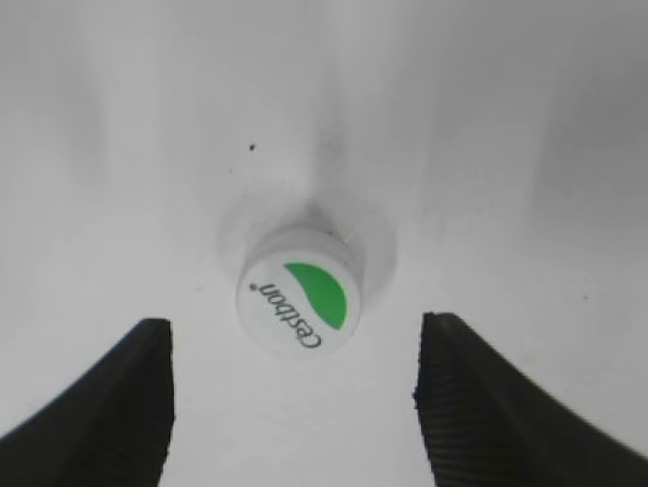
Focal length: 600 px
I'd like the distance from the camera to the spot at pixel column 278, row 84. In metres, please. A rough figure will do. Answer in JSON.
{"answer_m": 0.14}
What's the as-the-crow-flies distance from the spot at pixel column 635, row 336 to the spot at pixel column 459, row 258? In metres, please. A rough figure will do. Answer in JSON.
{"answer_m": 0.05}
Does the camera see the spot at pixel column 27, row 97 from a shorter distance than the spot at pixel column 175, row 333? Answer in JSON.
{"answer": true}
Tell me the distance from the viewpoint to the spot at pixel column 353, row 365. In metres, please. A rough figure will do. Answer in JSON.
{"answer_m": 0.17}
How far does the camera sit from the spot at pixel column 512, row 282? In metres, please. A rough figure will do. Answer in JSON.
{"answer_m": 0.16}
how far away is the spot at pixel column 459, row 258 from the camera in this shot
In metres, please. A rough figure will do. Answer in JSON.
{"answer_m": 0.15}
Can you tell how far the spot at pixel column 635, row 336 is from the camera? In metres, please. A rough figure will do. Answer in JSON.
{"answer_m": 0.16}
